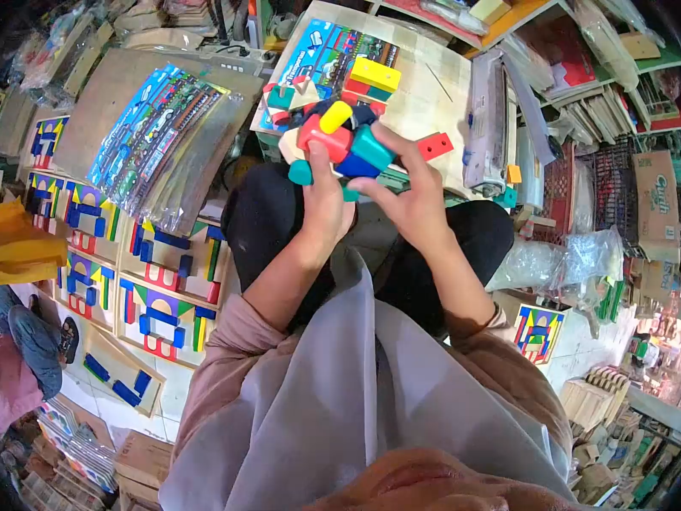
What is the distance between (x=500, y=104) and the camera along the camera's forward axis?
0.429 m

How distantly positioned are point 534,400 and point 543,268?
588 millimetres

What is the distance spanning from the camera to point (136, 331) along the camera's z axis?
660 millimetres

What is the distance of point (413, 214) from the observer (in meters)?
0.262

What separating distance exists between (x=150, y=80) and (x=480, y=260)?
2.676ft

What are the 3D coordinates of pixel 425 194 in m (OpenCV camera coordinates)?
(0.084, -0.060, 0.245)

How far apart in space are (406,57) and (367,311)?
549 millimetres

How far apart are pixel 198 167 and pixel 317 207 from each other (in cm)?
36.5

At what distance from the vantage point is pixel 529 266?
62.2 cm

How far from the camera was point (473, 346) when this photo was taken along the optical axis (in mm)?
304

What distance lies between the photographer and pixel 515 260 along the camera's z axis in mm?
659

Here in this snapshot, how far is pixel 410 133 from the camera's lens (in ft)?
1.562

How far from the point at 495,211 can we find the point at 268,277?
381mm

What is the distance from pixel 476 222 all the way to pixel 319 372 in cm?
35.2

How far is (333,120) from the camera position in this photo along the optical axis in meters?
0.231

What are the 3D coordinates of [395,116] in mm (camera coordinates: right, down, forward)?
(109, -278, 463)

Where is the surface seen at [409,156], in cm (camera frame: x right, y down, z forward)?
(6.4, -9.2, 22.5)

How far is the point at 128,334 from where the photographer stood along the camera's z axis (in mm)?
654
